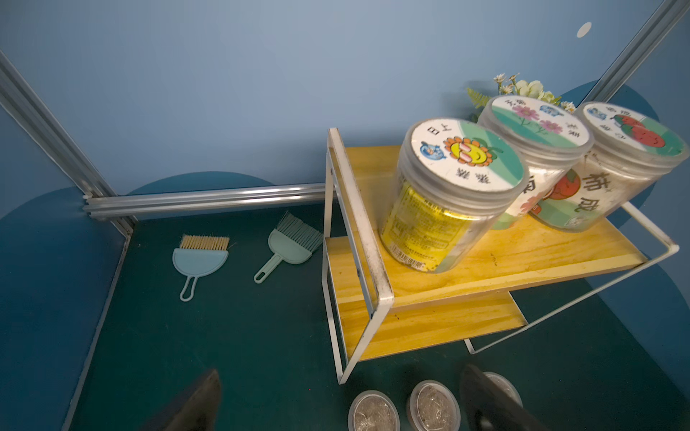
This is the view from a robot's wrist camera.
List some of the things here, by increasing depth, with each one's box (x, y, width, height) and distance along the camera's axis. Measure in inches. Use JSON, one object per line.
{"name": "small round clear container", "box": [378, 118, 150, 155], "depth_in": 5.7}
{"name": "wooden two-tier shelf", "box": [322, 129, 328, 255], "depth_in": 6.7}
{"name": "small round clear container", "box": [478, 95, 116, 135], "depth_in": 7.1}
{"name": "small round clear container", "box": [348, 390, 52, 41], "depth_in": 14.8}
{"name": "small round clear container", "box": [407, 380, 54, 51], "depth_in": 15.2}
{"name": "white flower", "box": [517, 80, 27, 18], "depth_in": 17.2}
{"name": "blue brush", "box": [172, 235, 57, 67], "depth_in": 21.7}

